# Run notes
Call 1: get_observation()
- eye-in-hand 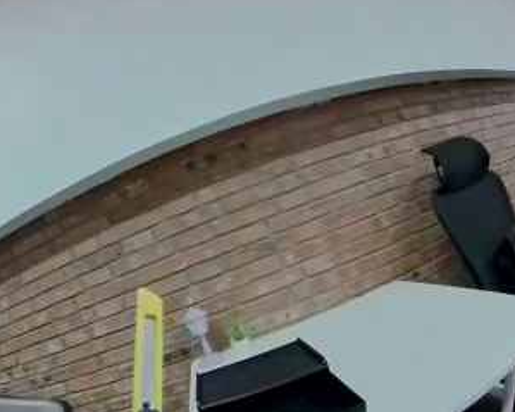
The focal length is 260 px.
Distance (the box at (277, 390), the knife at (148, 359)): 39.3cm
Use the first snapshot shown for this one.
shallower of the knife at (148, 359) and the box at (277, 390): the knife
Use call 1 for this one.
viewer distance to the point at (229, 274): 83.0cm
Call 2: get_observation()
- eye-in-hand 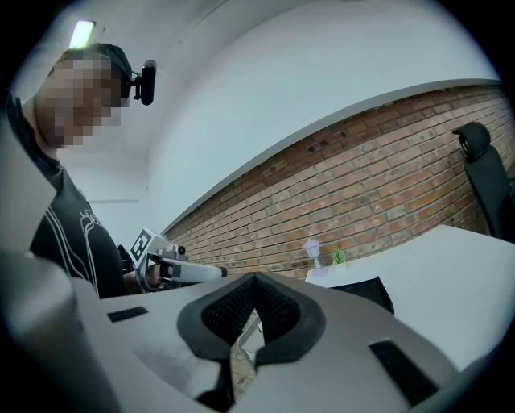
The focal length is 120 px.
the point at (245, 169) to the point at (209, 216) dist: 56.9cm
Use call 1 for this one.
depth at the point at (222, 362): 67.7cm
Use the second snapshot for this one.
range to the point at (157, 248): 18.1cm
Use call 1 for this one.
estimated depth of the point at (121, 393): 64.8cm
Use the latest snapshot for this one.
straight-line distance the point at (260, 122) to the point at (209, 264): 121.0cm
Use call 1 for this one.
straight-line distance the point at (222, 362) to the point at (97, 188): 71.0cm
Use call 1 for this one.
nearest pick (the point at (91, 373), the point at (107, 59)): the point at (91, 373)
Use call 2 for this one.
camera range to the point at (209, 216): 103.2cm
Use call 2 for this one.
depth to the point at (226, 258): 94.0cm
